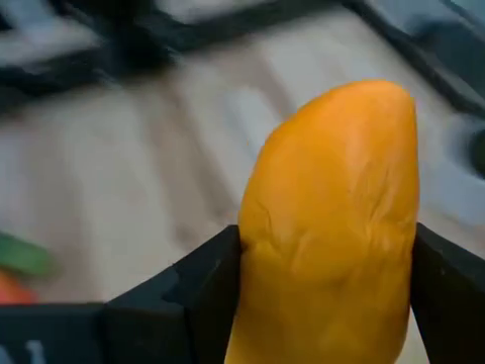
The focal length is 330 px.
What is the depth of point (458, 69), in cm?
50.6
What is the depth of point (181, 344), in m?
0.059
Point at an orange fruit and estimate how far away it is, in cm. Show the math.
Position in the image: (326, 222)
Edge pixels: (239, 216), (415, 231)
Span in pixels = sqrt((415 - 239)**2 + (231 - 216)**2) = 177 px
Actual span ~ 5.1 cm
Distance = focal length * actual span / span in pixels = 330 * 5.1 / 177 = 9.5 cm
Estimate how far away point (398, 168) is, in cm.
9.3
